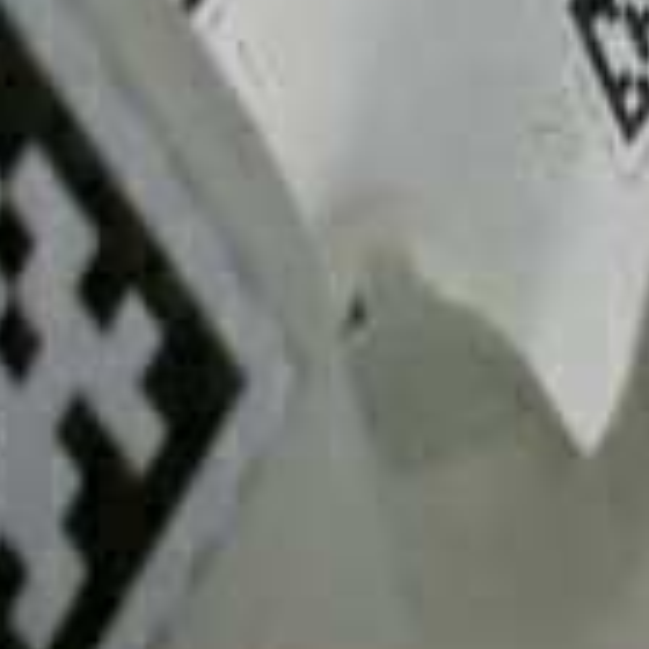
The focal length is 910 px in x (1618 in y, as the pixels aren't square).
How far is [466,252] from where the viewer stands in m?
0.170

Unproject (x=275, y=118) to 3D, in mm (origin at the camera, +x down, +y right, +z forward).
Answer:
(-19, -8, 156)

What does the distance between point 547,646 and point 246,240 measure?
0.027 meters

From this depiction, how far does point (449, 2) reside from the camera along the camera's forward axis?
167mm

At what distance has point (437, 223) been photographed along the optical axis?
0.166 m

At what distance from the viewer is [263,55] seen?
0.157m

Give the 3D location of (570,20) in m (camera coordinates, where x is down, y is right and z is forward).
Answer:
(-0.032, 0.046, 0.168)

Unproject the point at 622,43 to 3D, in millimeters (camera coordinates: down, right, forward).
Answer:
(-30, 56, 168)

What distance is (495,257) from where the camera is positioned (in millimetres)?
172

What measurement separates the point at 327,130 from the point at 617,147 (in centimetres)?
5.7

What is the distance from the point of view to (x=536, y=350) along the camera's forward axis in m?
0.174

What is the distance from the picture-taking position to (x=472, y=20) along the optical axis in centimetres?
16.7

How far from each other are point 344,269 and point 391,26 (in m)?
0.028

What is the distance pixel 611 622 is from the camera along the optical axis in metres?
0.064

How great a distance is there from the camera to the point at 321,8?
16.2 cm
